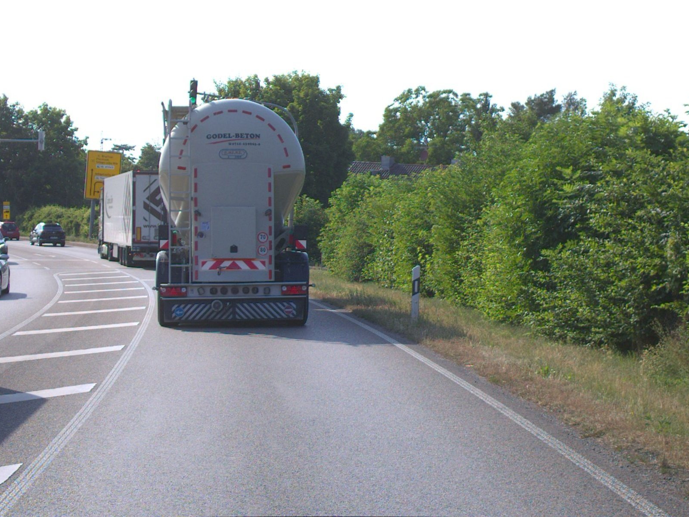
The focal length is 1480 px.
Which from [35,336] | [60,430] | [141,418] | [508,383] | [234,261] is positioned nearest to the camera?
[60,430]

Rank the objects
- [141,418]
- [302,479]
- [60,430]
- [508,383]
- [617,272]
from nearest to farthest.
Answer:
1. [302,479]
2. [60,430]
3. [141,418]
4. [508,383]
5. [617,272]

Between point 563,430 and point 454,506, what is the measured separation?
142 inches

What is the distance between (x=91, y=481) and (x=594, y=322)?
43.0ft

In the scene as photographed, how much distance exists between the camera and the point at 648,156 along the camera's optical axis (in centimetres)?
1790

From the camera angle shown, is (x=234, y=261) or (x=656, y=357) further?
(x=234, y=261)

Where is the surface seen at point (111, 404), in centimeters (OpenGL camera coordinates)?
(-211, -131, -1332)

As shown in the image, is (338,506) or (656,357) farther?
(656,357)

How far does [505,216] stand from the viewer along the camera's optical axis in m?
26.9

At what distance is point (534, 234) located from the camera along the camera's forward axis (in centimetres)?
2270

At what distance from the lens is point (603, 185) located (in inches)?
861

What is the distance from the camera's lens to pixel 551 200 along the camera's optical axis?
2275cm

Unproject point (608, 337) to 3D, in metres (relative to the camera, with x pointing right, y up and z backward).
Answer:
(3.57, -1.05, -20.04)

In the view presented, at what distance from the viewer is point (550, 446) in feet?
35.4

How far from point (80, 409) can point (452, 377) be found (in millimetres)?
4588

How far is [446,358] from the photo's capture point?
18286 millimetres

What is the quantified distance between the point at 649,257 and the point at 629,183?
41.1 inches

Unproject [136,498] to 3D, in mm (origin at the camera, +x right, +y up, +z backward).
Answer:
(-1212, -1390, -8586)

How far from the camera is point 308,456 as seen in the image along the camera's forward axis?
10.3 meters

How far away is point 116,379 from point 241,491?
23.3 ft

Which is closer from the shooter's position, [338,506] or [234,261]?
[338,506]

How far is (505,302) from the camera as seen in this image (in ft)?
86.2

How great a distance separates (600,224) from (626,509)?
1319cm
